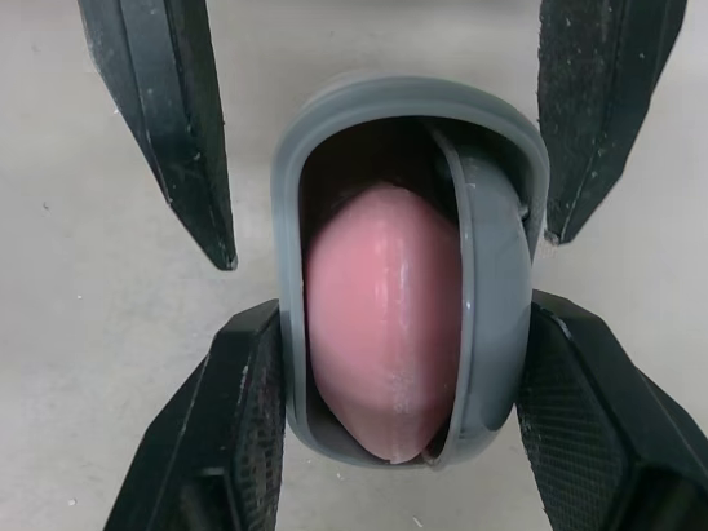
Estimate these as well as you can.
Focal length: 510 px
Input: Which of the two, the pale grey domed plastic lid or the pink soap bar, is longer in real life?
Output: pale grey domed plastic lid
Input: Which horizontal direction must the pale grey domed plastic lid itself travel to be centred in the picture?
Output: left
Input: From the viewpoint of the camera, is the pale grey domed plastic lid to the right or left of the pink soap bar?
Output: right
